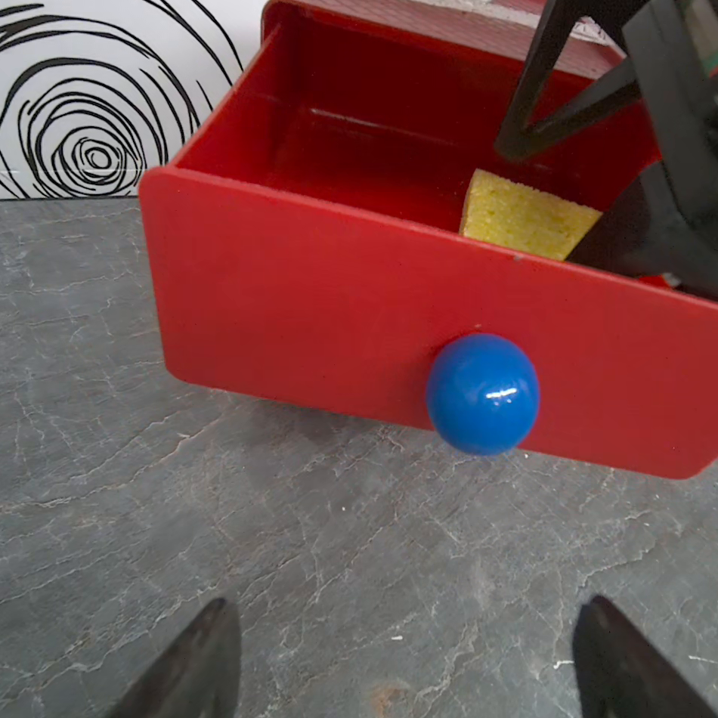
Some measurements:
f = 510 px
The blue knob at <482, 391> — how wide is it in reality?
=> 0.030 m
